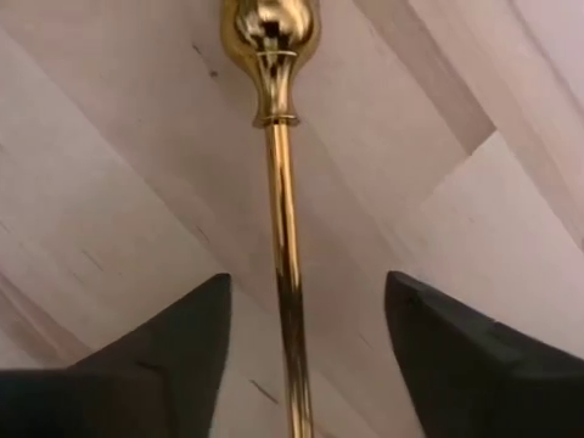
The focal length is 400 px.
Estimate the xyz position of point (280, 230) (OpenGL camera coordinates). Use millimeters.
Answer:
(-3, -3, -94)

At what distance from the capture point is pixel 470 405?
2.79 inches

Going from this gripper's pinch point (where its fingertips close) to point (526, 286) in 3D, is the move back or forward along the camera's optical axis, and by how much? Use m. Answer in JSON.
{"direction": "forward", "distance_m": 0.022}

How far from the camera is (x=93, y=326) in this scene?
0.345ft

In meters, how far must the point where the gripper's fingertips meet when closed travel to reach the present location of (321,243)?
0.01

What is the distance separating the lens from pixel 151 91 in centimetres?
10.3

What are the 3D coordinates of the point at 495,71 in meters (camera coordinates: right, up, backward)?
(0.062, 0.045, -0.122)

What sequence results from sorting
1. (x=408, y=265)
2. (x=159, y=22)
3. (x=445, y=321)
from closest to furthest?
(x=445, y=321)
(x=159, y=22)
(x=408, y=265)

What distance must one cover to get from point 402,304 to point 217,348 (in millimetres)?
45

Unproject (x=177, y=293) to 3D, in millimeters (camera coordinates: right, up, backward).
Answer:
(-33, -21, -110)

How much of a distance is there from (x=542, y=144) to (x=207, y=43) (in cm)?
10.7

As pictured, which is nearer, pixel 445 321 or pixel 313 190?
pixel 445 321

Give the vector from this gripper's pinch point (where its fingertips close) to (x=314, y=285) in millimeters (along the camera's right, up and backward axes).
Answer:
(1, 0, -8)

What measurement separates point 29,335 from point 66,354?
11mm

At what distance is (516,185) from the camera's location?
0.13m

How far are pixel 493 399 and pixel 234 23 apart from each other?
9.0 centimetres

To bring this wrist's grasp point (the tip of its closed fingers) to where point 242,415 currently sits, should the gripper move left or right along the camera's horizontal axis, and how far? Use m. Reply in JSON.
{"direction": "left", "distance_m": 0.020}

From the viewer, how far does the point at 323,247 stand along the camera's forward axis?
117mm

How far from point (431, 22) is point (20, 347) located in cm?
14.7

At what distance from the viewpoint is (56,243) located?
0.10 meters

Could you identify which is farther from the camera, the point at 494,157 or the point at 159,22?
the point at 494,157

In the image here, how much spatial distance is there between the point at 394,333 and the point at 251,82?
77mm

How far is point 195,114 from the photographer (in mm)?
106

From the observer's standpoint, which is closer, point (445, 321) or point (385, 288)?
point (445, 321)

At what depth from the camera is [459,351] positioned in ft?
0.24

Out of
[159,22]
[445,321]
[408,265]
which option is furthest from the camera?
[408,265]

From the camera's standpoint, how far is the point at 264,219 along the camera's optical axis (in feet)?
0.37
